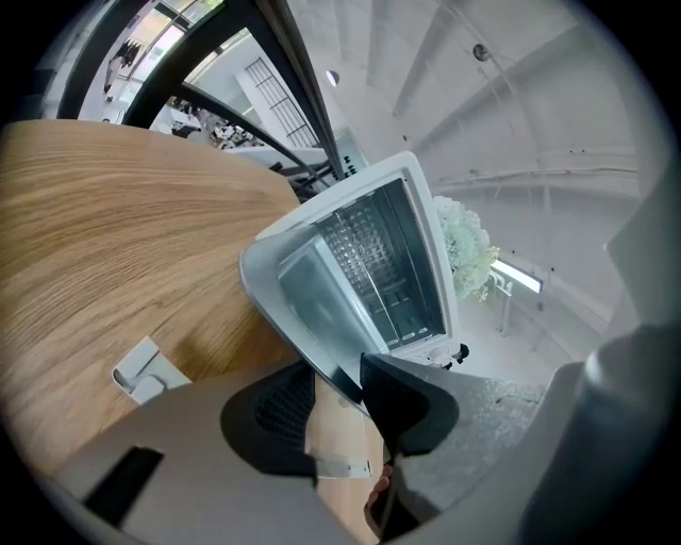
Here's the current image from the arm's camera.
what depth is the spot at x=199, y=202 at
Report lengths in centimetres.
16.6
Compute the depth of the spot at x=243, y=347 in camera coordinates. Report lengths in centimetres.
15.7
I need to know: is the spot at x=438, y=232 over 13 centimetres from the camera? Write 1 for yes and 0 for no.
1
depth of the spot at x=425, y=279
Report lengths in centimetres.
28.0
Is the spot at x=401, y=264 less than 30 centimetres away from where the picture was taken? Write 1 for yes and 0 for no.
0
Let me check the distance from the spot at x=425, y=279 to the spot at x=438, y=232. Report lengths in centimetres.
10.7
